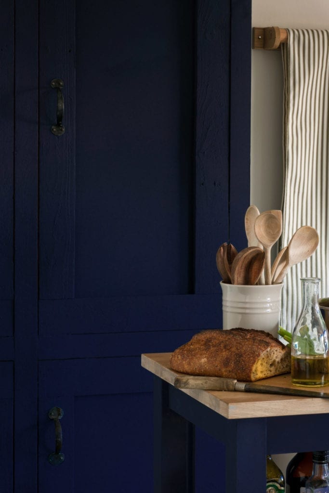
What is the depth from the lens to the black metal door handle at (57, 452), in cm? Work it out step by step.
Opposite edges: (55, 407), (56, 463)
Physical span parallel to the image plane ≈ 15.7 cm
Span in the image = √((56 - 55)² + (463 - 407)²) = 56 px
Focal length ≈ 1290 px
Distance from the camera = focal length · physical span / span in the image = 1290 · 15.7 / 56 = 361.7 cm
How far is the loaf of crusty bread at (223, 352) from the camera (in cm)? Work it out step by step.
Opposite edges: (172, 353), (290, 361)
Physical span parallel to the image plane ≈ 24.3 cm
Span in the image = √((290 - 172)² + (361 - 353)²) = 118 px
Distance from the camera = focal length · physical span / span in the image = 1290 · 24.3 / 118 = 265.7 cm
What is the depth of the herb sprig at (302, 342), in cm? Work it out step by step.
Opposite edges: (278, 334), (314, 347)
Physical span parallel to the image plane ≈ 7.5 cm
Span in the image = √((314 - 278)² + (347 - 334)²) = 38 px
Distance from the camera = focal length · physical span / span in the image = 1290 · 7.5 / 38 = 254.6 cm
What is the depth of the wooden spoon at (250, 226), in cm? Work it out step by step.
Opposite edges: (251, 205), (252, 246)
Physical span parallel to the image plane ≈ 9.2 cm
Span in the image = √((252 - 251)² + (246 - 205)²) = 41 px
Distance from the camera = focal length · physical span / span in the image = 1290 · 9.2 / 41 = 289.5 cm
